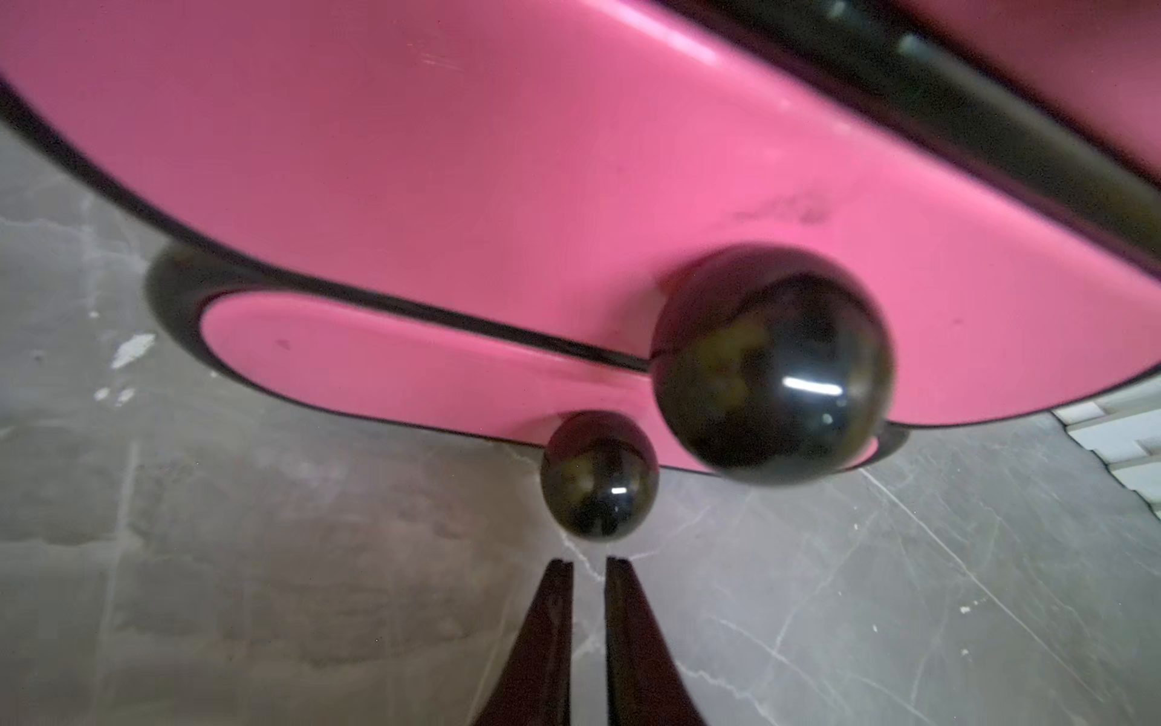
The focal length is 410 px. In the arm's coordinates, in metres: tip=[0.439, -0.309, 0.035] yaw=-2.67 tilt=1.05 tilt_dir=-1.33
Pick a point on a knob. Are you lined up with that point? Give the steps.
Knob: pixel (598, 467)
Where the gripper would land if lowered vertically: (545, 587)
Offset right in the image ≈ -0.002 m
Offset up in the image ≈ 0.021 m
Image right, in the arm's axes = (cos(yaw), sin(yaw)) = (cos(-2.67), sin(-2.67)) = (-0.891, -0.454)
Image up, in the arm's axes = (-sin(yaw), cos(yaw)) = (0.454, -0.891)
Move = offset right * image right + offset up * image up = -0.002 * (-0.891, -0.454) + 0.021 * (0.454, -0.891) = (0.011, -0.018) m
Target = tip + move = (0.439, -0.309) + (0.011, -0.018) = (0.450, -0.327) m
Distance to move = sqrt(0.011^2 + (-0.018)^2) = 0.021 m
Lined up (within 0.02 m)? 0.021 >= 0.02, so no
